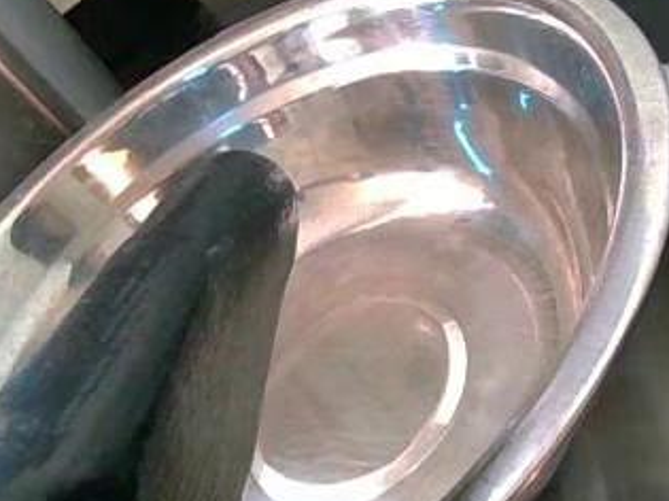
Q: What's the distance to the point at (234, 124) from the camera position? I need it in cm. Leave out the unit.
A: 19.9
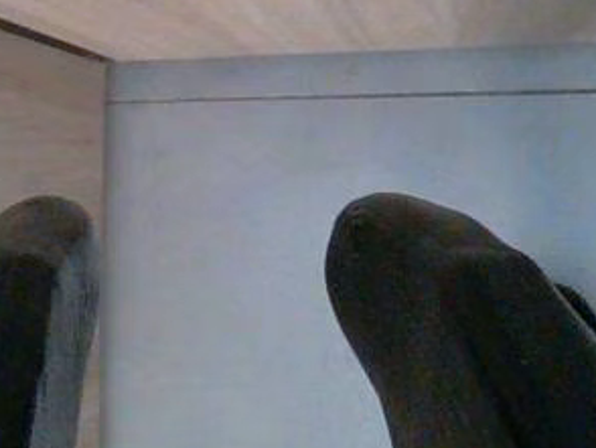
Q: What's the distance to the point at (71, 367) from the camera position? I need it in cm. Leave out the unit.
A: 7.7
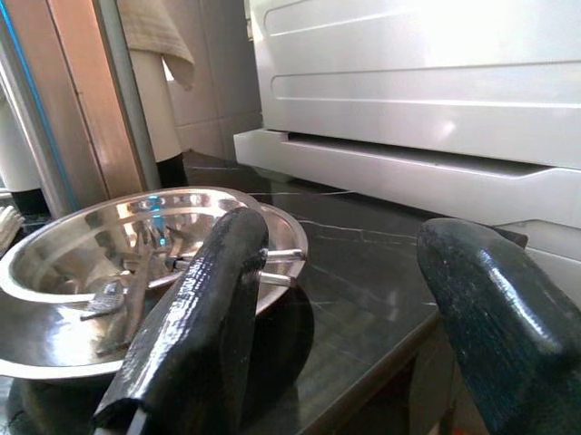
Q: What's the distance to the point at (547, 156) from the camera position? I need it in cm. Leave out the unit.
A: 28.6
